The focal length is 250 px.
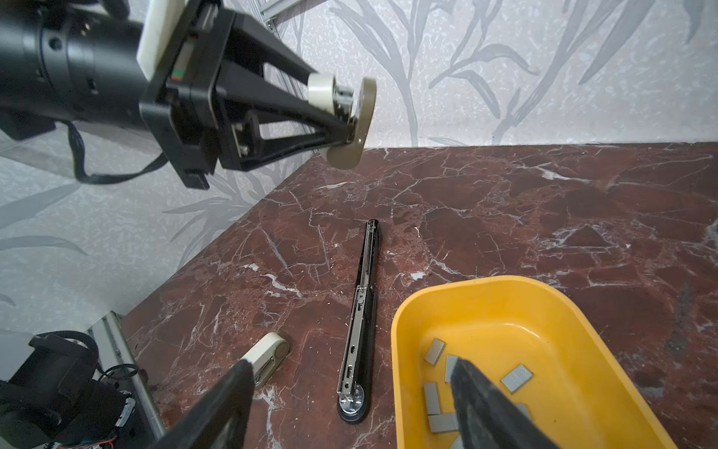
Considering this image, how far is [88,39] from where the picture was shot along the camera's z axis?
12.7 cm

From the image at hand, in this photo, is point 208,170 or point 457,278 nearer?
point 208,170

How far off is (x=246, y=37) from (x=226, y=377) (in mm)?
163

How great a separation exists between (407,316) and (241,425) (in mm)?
218

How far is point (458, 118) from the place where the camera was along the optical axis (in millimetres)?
609

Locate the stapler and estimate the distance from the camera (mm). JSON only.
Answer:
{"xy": [361, 311], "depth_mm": 334}

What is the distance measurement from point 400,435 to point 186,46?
27.5 cm

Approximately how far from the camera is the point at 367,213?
53.2cm

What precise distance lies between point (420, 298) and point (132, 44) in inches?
11.47

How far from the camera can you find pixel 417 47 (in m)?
0.569

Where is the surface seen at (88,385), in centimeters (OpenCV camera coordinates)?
(-32.8, 18.7, 31.7)

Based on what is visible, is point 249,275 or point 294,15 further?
point 294,15

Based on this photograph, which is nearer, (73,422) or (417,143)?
(73,422)

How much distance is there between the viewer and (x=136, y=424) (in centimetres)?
34.2

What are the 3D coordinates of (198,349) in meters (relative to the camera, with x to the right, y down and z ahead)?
(-0.249, 0.189, 0.415)

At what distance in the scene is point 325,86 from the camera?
0.154 meters

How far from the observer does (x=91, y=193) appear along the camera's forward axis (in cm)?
53.6

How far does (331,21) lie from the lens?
64.2 cm
